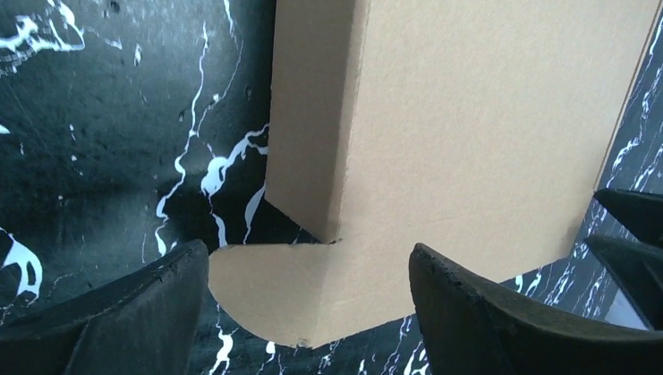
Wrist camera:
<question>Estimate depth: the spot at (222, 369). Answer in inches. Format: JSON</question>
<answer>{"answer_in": 9}</answer>
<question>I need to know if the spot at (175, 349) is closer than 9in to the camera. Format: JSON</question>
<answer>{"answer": true}</answer>
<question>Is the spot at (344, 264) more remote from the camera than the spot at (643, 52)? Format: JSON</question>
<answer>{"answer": false}</answer>
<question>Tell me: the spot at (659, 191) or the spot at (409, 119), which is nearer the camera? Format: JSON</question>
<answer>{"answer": "spot at (409, 119)"}</answer>
